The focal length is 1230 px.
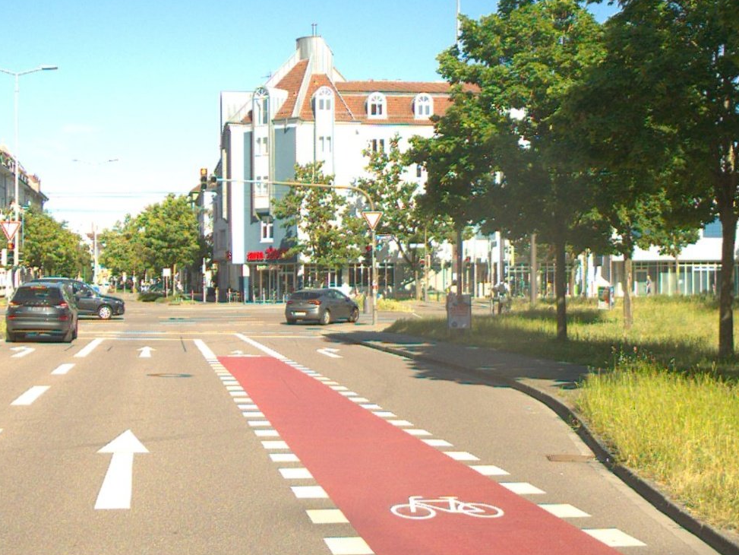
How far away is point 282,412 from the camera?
16206 millimetres

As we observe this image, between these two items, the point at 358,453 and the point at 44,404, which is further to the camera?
the point at 44,404

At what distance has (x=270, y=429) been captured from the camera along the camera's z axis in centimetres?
1433

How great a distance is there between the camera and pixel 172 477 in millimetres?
10447

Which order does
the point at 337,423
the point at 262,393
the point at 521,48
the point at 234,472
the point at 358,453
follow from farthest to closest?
1. the point at 521,48
2. the point at 262,393
3. the point at 337,423
4. the point at 358,453
5. the point at 234,472

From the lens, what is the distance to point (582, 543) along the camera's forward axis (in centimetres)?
788

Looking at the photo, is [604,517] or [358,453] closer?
[604,517]

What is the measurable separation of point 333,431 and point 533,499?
15.9ft

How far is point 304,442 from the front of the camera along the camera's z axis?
42.6 ft

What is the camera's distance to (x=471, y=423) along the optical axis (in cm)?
1515

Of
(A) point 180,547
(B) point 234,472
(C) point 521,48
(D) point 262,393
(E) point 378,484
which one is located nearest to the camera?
(A) point 180,547

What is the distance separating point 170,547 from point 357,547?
3.81ft

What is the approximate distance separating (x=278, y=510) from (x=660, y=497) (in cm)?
291

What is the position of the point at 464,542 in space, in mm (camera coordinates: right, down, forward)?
(603, 1607, 7803)

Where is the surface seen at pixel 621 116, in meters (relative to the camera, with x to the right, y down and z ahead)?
(4.12, -2.50, 20.19)

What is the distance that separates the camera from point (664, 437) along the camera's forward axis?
10709 mm

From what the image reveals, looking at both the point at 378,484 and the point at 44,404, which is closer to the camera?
the point at 378,484

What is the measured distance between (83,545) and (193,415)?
811 centimetres

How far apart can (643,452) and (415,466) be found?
203 cm

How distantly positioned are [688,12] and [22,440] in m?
13.5

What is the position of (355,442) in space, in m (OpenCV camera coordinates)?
(-0.15, 1.67, 12.99)

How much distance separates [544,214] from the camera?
31.7m

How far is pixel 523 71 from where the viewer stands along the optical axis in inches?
1127
